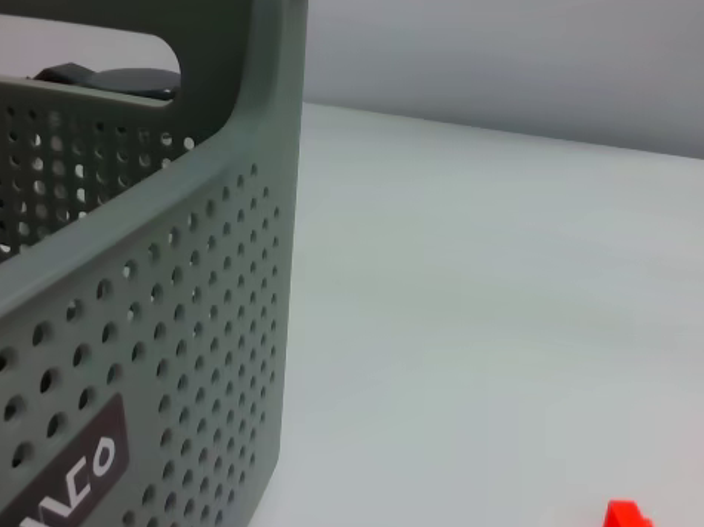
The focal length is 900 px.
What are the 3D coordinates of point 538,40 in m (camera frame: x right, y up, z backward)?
(0.157, 0.188, -0.780)

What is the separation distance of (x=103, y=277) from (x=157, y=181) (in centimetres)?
2.5

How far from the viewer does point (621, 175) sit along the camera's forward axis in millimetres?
701

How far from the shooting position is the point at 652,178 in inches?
27.46

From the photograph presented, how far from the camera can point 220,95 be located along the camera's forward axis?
1.063 ft

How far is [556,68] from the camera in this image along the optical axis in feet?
2.578

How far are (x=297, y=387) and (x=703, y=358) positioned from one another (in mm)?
204

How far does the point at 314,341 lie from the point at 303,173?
24.2 centimetres

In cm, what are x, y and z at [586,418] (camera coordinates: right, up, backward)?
(10.3, -6.8, -40.1)

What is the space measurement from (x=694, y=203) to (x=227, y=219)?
0.500 meters

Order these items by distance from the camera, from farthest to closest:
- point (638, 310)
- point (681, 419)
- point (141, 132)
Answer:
point (638, 310)
point (681, 419)
point (141, 132)

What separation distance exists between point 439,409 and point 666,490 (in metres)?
0.097

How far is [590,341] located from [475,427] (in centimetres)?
10.6

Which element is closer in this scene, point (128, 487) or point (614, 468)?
point (128, 487)

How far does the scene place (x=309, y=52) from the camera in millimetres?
826

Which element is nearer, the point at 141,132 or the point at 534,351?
the point at 141,132

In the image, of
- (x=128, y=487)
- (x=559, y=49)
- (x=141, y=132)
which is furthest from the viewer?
(x=559, y=49)

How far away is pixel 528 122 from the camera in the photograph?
80.9cm

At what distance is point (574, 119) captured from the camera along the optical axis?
799 mm

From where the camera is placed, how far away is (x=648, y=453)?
38.0 centimetres

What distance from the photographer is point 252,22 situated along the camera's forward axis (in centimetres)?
22.9

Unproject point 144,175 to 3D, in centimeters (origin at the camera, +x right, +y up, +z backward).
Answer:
(-8.0, 3.4, -34.9)

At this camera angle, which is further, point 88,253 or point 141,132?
point 141,132
